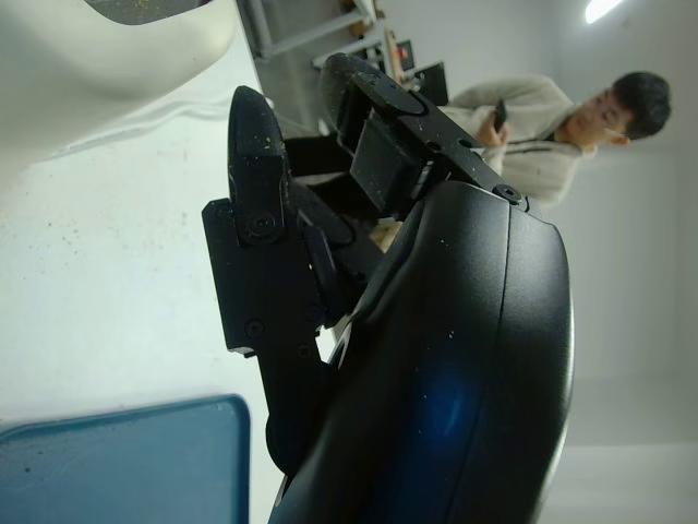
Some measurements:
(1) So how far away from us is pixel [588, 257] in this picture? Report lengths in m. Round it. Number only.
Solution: 2.55
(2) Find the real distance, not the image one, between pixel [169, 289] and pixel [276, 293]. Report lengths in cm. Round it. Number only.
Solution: 24
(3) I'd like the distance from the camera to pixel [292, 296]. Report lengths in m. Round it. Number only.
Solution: 0.07
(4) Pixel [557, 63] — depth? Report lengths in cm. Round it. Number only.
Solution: 244
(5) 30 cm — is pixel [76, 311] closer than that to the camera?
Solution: yes
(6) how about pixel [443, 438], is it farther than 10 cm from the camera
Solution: no
